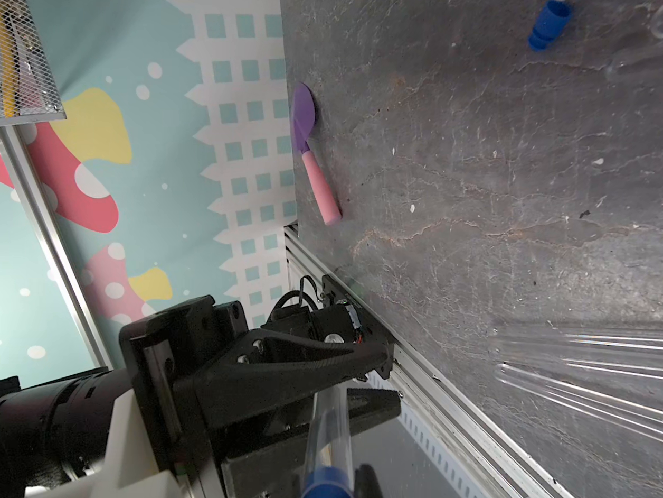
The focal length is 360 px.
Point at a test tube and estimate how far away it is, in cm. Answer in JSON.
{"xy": [328, 490], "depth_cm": 8.5}
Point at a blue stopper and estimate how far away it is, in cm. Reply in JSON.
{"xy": [557, 12], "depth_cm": 19.9}
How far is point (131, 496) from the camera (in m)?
0.088
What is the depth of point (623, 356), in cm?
21.6
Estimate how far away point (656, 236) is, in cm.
18.8
